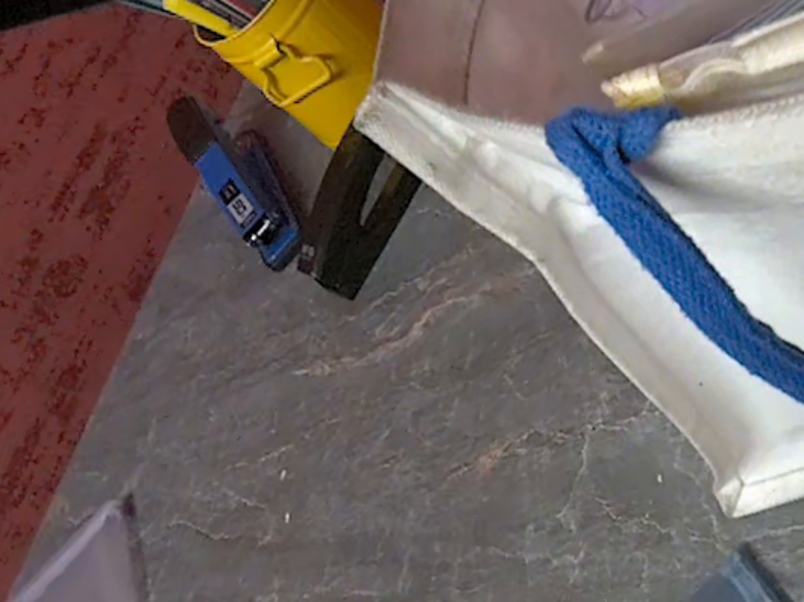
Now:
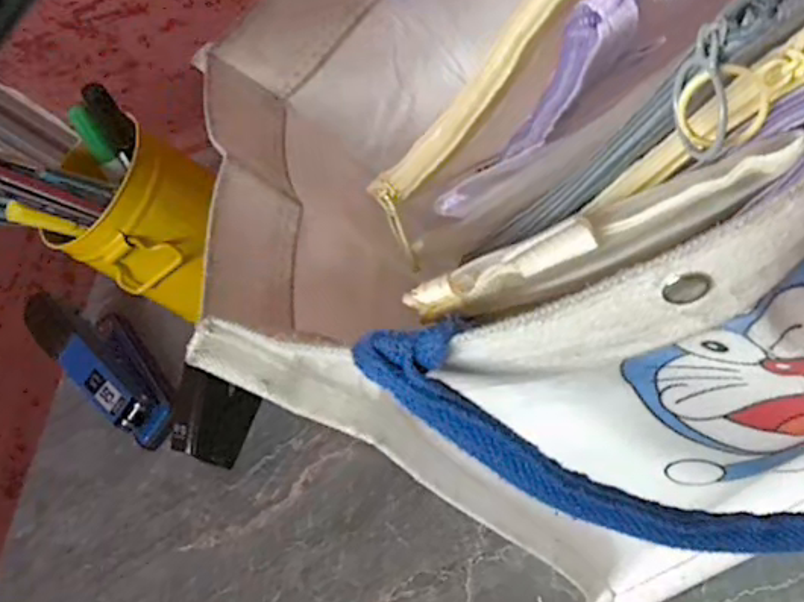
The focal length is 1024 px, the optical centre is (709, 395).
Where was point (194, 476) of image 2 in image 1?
[315, 303]
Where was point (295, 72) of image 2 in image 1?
out of view
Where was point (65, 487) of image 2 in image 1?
[188, 296]
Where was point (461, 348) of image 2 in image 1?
[672, 140]
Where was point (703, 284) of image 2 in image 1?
out of view
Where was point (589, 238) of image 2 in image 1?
out of view
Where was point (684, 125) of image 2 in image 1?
out of view
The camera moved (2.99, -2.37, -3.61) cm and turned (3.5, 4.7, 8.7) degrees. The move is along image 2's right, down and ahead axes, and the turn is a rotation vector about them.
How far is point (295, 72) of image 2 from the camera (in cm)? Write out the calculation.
Match in image 1: out of view, so can't triangulate
Depth by eye ≈ 38.5 cm
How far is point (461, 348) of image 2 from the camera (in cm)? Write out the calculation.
Match in image 1: (672, 140)
Lens distortion: small, but non-square pixels can throw off triangulation
Depth by eye ≈ 25.7 cm
